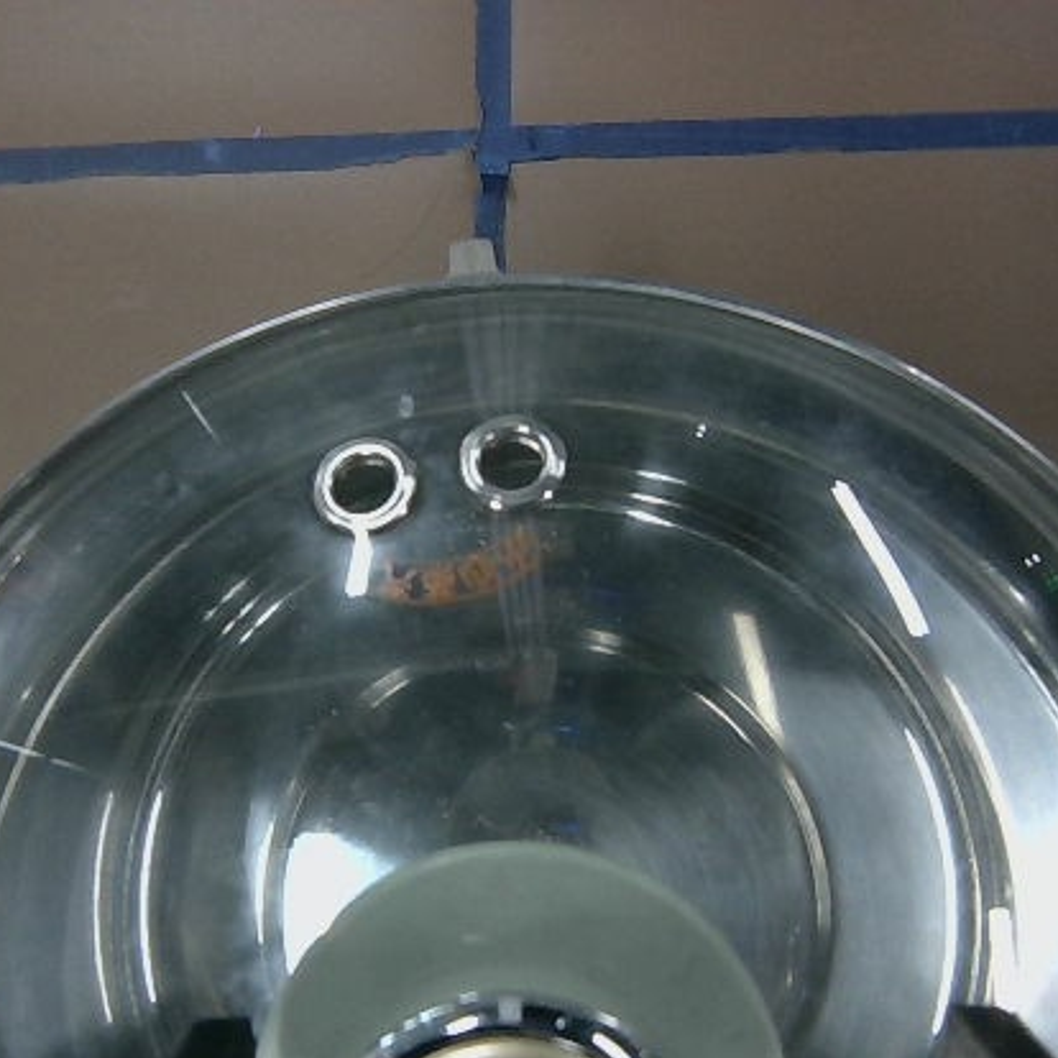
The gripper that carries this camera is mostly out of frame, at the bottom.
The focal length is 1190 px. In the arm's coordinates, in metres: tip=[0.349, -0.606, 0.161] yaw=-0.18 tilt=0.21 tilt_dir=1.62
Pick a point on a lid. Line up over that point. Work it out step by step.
Lid: pixel (502, 497)
Where the gripper would land: (591, 1041)
Error right in the image ≈ -0.013 m
Error up in the image ≈ 0.081 m
Image right, in the arm's axes = (cos(yaw), sin(yaw)) = (cos(-0.18), sin(-0.18)) = (0.984, -0.179)
Image up, in the arm's axes = (-sin(yaw), cos(yaw)) = (0.179, 0.984)
Move = error right × image right + error up × image up = -0.013 × (0.984, -0.179) + 0.081 × (0.179, 0.984) = (0.002, 0.082) m
Goal = tip + move = (0.349, -0.606) + (0.002, 0.082) = (0.351, -0.524) m
Distance to move = √(0.002² + 0.082²) = 0.082 m
Lined up already (within 0.02 m)? 0.082 ≥ 0.02, so no
